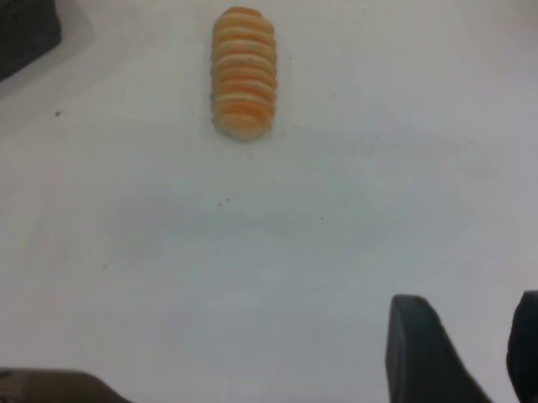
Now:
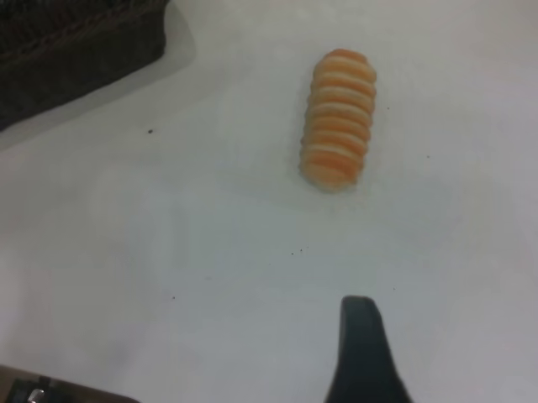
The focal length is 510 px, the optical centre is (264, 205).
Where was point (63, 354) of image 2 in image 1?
out of view
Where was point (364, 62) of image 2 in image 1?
[259, 16]
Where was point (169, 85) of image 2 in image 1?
[72, 67]
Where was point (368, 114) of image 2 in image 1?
[271, 62]
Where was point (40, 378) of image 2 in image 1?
out of view
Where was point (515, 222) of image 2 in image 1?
[421, 139]
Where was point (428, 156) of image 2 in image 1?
[333, 95]
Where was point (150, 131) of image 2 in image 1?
[57, 113]
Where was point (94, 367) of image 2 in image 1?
[35, 347]
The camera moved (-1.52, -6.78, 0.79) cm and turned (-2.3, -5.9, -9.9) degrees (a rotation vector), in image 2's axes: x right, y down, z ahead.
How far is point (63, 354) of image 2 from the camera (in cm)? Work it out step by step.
Same point in image 1: out of view, so can't triangulate
Estimated depth ~ 43.9 cm
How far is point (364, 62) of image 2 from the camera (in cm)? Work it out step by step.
Same point in image 1: (259, 16)
Lens distortion: small
Without the rotation = (259, 16) rotated by (2.3, 5.9, 9.9) degrees = (347, -3)
Shift in y = -3 - 62 = -65 px
Pixels from centre = -3 - 205 = -208 px
Depth = (focal length * move down - pixels from centre * move ahead) / shift = (510 * (-6.78) - (-208) * 0.79) / (-65) = (-3457.8 - (-164.32)) / (-65) = -3293.48 / (-65) = 50.7 cm
